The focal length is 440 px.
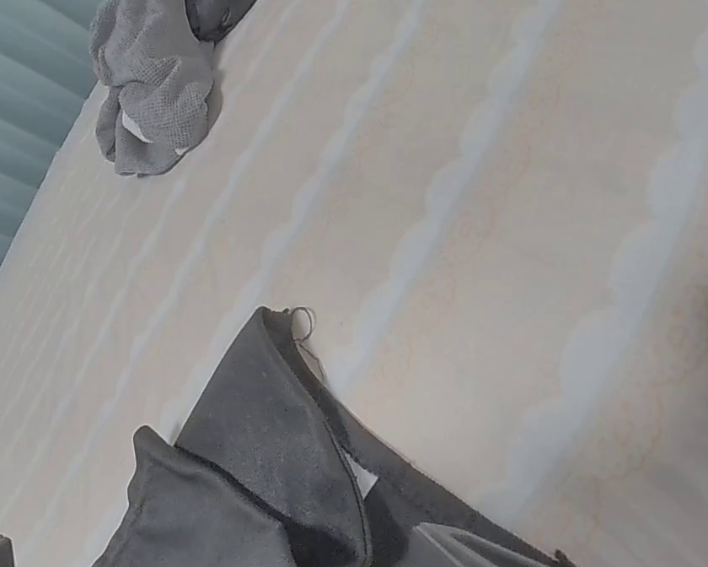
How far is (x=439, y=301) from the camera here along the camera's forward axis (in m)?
0.16

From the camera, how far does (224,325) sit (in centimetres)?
22.6

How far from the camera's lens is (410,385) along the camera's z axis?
15.4 centimetres

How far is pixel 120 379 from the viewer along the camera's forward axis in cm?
27.3

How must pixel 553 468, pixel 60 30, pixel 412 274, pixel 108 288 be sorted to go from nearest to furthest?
pixel 553 468, pixel 412 274, pixel 108 288, pixel 60 30

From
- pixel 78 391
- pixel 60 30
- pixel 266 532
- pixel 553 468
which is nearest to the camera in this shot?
pixel 553 468

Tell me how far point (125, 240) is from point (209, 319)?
195 mm

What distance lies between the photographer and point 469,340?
14.8 cm

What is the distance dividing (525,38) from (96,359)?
353 mm

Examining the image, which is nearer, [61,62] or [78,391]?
[78,391]

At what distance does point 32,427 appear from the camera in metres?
0.35

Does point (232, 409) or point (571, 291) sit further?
point (232, 409)

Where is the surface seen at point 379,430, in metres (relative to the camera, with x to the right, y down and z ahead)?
(0.011, 0.051, 0.153)

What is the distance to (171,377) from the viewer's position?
0.775 feet

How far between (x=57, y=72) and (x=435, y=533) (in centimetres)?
161.4

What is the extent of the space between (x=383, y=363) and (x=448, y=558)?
0.09m

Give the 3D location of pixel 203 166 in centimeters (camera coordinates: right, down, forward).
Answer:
(-11.1, -9.2, 32.0)

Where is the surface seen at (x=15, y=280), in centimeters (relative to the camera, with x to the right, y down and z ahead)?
(-69.6, -1.9, 73.0)

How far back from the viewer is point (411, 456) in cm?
14.3

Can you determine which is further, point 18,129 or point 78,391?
point 18,129

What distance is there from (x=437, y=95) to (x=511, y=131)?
0.05 meters

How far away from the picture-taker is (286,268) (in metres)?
0.22

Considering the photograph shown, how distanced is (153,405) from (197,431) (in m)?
0.07
